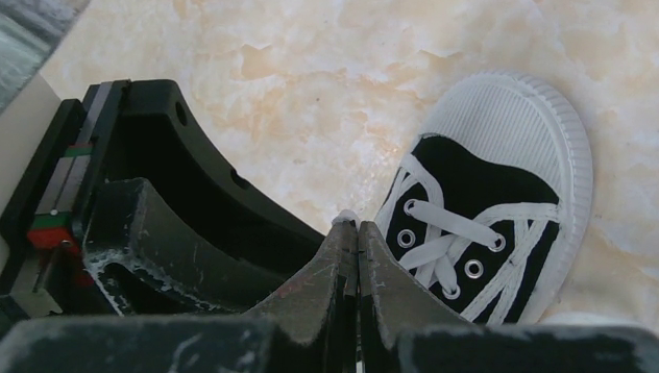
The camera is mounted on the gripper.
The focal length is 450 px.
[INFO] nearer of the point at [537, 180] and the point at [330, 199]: The point at [537, 180]
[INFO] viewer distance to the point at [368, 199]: 11 inches
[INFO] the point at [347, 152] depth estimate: 12 inches
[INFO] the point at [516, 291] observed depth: 8 inches
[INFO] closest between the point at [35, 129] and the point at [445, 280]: The point at [35, 129]
